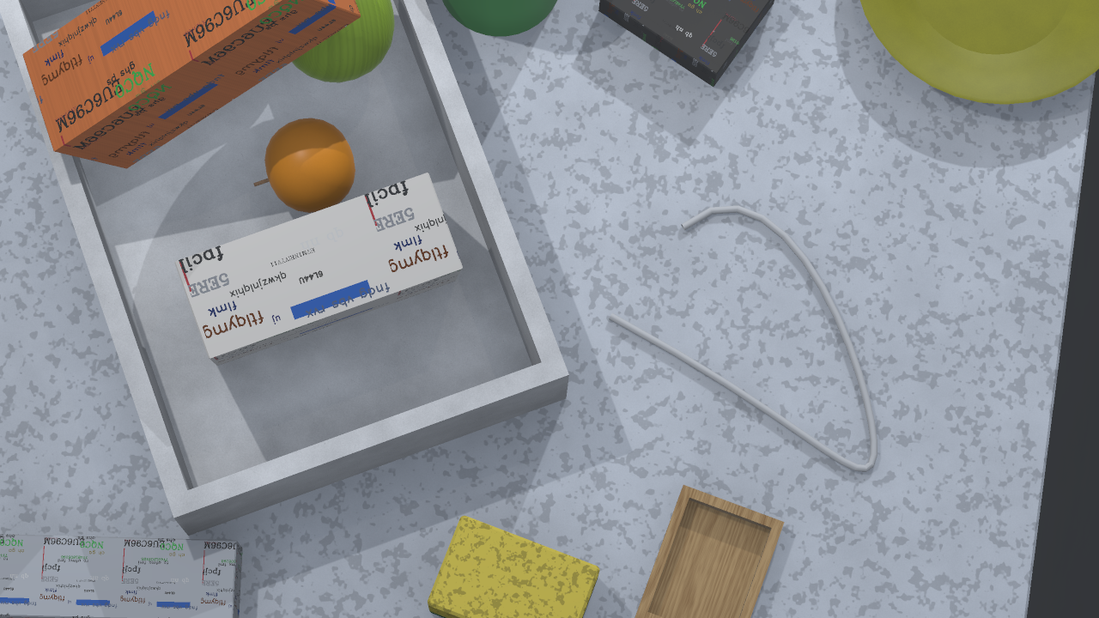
**Need depth of the point at (393,543) from the camera.**
5.4 feet

**How far is the sponge near (508,577) from me, looking through this camera?**
5.2 feet

**how far away is the box near (319,269) from the camera in this shot**
5.2 feet

